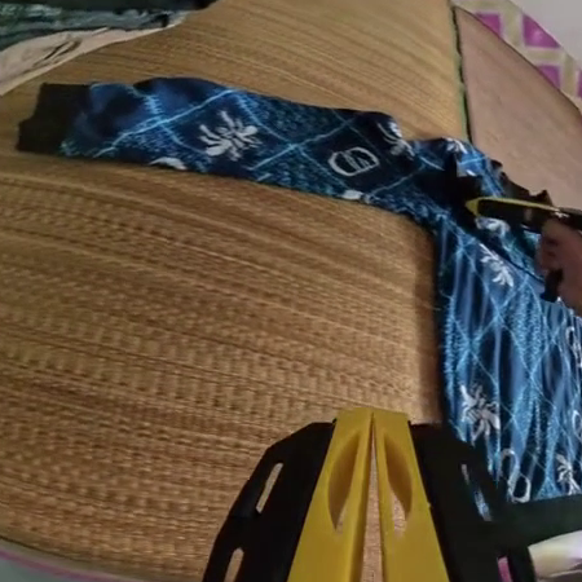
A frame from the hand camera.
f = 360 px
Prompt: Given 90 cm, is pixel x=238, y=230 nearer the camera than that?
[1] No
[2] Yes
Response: 2

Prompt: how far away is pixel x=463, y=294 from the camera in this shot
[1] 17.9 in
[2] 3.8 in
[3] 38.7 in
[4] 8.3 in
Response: 1

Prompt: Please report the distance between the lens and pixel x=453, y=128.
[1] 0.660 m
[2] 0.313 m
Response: 1

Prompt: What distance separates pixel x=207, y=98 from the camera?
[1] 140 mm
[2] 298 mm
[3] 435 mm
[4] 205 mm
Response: 3

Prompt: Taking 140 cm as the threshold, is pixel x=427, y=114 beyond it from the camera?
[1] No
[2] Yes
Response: 1

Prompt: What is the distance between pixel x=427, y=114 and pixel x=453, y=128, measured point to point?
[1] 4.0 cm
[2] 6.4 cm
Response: 2

